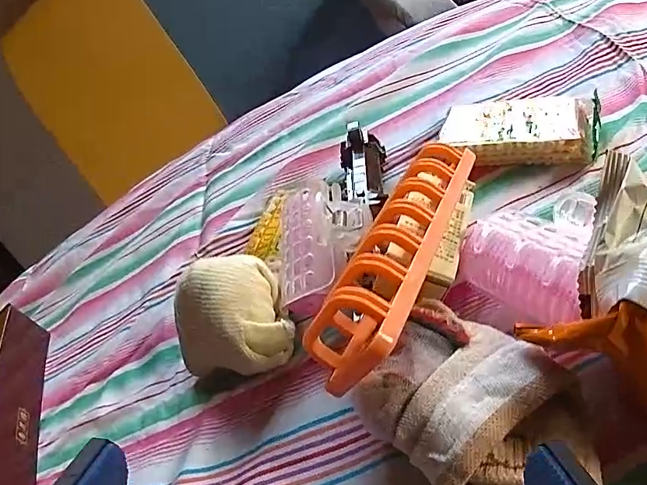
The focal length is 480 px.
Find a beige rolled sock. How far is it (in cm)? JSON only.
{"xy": [233, 316], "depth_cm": 22.4}
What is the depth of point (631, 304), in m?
0.116
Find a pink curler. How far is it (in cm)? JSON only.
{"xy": [529, 261], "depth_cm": 17.2}
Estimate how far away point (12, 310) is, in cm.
38.1
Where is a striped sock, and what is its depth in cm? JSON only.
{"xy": [467, 409], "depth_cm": 14.5}
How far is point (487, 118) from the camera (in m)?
0.257
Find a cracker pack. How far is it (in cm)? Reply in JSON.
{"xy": [522, 133], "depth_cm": 23.6}
